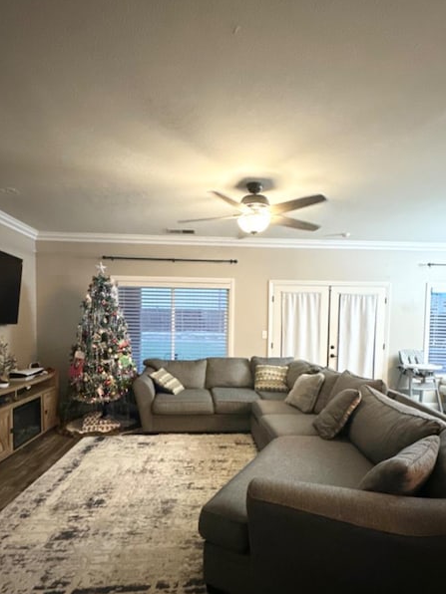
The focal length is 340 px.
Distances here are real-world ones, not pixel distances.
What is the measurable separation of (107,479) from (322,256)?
4545 mm

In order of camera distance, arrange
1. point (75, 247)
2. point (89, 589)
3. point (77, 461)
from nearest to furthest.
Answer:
point (89, 589) → point (77, 461) → point (75, 247)

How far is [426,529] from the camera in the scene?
43.1 inches

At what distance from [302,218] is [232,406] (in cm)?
253

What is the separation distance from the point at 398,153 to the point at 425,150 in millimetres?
184

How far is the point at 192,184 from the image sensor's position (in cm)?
337

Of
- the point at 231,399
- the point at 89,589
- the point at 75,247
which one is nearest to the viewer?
the point at 89,589

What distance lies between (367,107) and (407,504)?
2.17 meters

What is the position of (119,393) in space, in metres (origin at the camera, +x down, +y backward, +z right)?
(1.34, -4.44, -1.41)

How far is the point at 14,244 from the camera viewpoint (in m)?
4.77

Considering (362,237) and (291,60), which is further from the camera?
(362,237)

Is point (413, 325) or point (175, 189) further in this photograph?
point (413, 325)

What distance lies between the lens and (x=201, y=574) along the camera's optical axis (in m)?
1.68

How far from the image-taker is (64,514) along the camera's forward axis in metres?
2.23

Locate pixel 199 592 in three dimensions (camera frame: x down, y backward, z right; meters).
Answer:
(1.55, -1.56, -0.13)

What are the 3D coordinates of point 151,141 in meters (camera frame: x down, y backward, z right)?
(-1.09, -2.60, -0.52)

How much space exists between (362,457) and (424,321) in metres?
4.29

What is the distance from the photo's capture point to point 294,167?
299 cm

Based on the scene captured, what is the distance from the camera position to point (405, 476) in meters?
1.27

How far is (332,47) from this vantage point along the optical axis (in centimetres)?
178

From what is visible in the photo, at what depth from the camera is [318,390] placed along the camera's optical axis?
3.56 meters

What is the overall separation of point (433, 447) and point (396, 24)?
1.90 meters
